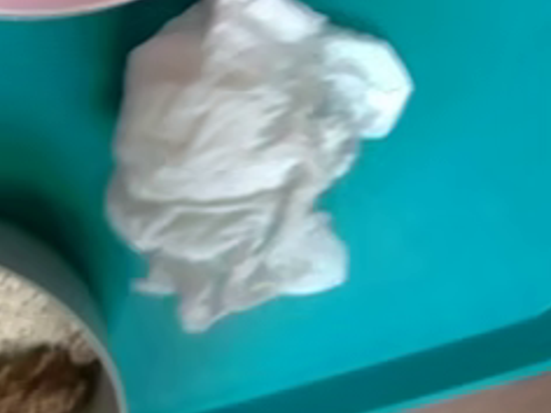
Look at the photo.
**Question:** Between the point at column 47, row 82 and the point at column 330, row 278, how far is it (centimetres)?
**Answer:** 10.3 cm

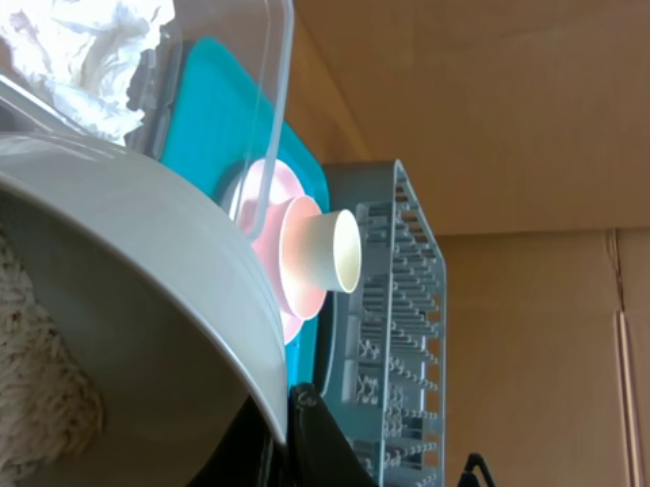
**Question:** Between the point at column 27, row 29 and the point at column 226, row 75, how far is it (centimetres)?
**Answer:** 23.4 cm

